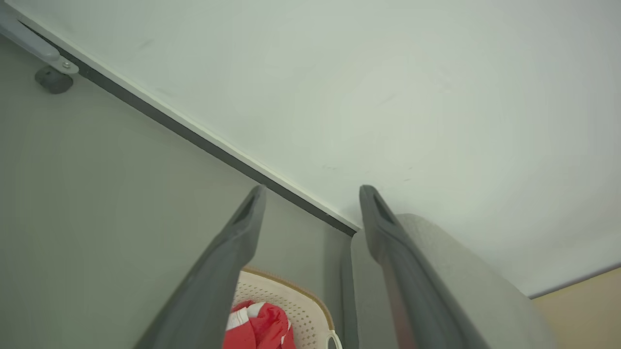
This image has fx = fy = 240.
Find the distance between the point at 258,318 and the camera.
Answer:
44.1 cm
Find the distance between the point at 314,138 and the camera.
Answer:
68.5 cm
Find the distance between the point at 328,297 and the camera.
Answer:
71.7 cm
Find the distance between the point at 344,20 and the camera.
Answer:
50.2 cm
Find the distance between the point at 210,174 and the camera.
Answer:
69.4 cm
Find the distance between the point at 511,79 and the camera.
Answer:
56.1 cm
